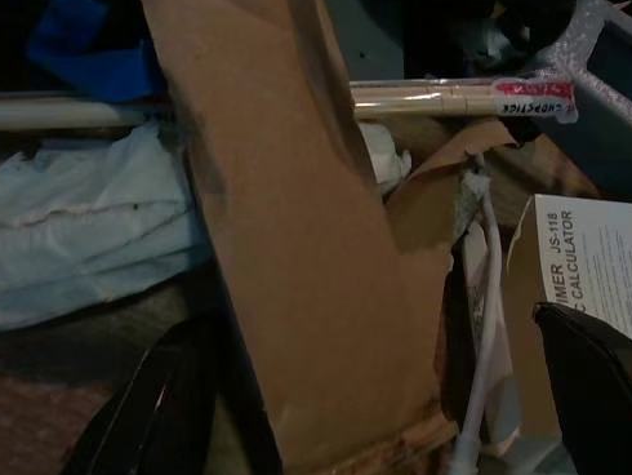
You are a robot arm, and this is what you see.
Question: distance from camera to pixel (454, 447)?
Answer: 10.9 cm

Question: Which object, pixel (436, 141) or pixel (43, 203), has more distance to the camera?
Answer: pixel (436, 141)

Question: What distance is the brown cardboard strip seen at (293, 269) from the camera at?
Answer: 9.3 cm

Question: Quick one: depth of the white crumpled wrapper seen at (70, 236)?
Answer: 9.7 cm

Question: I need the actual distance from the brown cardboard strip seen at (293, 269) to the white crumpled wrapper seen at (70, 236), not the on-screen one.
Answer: 4.1 cm

